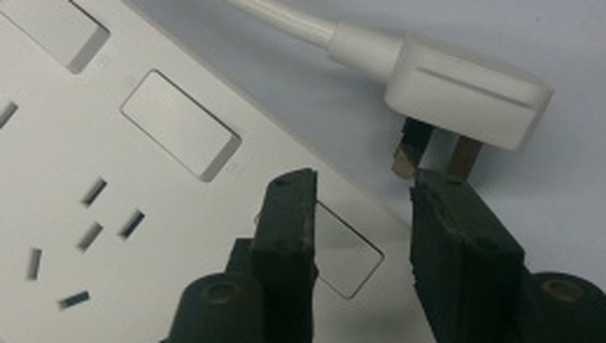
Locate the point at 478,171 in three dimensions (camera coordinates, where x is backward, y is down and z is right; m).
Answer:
(-0.142, 0.000, 0.050)

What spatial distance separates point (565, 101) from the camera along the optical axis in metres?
0.14

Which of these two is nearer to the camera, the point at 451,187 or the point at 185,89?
the point at 451,187

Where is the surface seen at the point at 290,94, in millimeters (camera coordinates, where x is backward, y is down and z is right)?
(-148, -22, -4)

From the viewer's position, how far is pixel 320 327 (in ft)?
0.39

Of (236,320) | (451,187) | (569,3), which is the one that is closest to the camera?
(236,320)

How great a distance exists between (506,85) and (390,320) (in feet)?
0.19

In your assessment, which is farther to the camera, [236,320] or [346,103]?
[346,103]

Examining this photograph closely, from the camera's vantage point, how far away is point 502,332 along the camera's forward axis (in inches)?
2.85

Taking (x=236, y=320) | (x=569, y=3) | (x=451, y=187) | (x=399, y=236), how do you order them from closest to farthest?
(x=236, y=320), (x=451, y=187), (x=399, y=236), (x=569, y=3)

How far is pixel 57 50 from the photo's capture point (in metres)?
0.13

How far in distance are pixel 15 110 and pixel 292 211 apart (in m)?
0.09

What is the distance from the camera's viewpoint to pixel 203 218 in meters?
0.12

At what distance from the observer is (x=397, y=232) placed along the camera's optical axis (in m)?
0.12

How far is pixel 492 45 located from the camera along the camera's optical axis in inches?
5.71

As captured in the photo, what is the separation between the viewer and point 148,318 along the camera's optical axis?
0.12 metres

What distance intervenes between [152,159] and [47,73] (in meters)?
0.04

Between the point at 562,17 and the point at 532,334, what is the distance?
113mm

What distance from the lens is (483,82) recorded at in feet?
0.35

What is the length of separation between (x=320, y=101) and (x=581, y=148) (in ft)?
0.25

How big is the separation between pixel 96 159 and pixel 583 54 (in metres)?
0.14

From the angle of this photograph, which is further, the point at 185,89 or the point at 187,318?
the point at 185,89

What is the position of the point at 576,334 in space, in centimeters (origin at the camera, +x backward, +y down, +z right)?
(-5.9, 2.0, 3.3)
